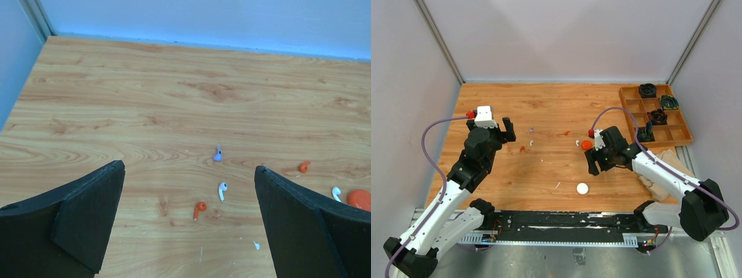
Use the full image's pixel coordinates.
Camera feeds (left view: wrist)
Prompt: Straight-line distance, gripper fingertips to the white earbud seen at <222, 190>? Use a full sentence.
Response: The straight-line distance between the gripper tips and the white earbud seen at <222, 190> is 27.4 cm.

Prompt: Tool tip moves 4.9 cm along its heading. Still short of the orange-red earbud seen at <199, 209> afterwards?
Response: Yes

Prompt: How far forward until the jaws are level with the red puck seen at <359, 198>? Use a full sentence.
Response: The red puck seen at <359, 198> lies ahead of the gripper tips, along the gripper axis, by 10.5 cm.

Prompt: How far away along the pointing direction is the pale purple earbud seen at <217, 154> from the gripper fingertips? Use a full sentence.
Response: Along the gripper's pointing direction, the pale purple earbud seen at <217, 154> lies ahead of the fingertips by 18.3 cm.

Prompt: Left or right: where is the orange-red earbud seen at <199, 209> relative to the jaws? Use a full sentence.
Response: To bring the tool in line with the orange-red earbud seen at <199, 209>, nudge it right.

